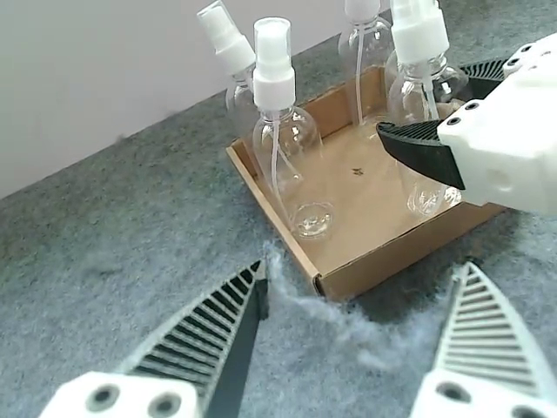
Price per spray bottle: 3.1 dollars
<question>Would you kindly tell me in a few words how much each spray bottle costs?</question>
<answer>3.1 dollars</answer>
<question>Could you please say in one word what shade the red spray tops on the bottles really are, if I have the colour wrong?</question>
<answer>White</answer>
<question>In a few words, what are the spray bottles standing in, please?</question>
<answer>A shallow cardboard box</answer>
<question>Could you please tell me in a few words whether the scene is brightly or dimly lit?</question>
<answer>Brightly lit</answer>
<question>How far does the camera sit from the shallow cardboard box at (x=391, y=253), in inches?</question>
<answer>8.9 in.</answer>
<question>What's the length of the vector from the shallow cardboard box at (x=391, y=253) to pixel (x=325, y=186), in inches?</question>
<answer>I get 3.9 in.</answer>
